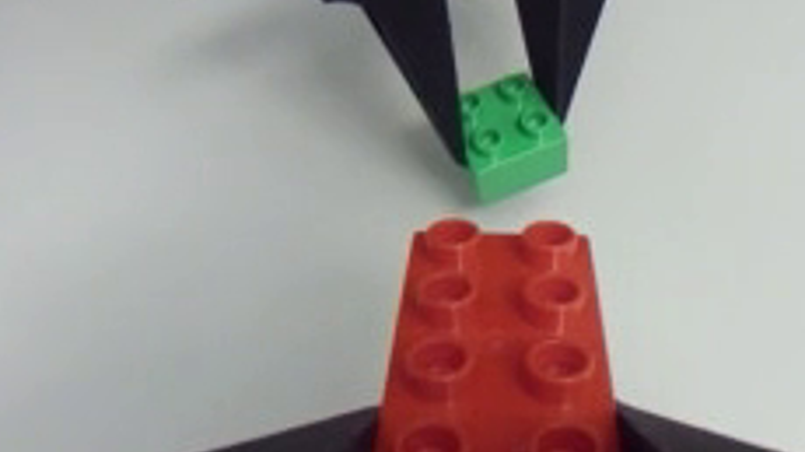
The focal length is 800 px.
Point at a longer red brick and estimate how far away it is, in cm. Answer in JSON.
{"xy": [495, 404], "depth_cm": 10.9}
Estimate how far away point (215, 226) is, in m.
0.28
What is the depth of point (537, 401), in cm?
11.0
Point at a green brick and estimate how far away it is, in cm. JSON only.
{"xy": [512, 141], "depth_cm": 24.4}
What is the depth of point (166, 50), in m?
0.34
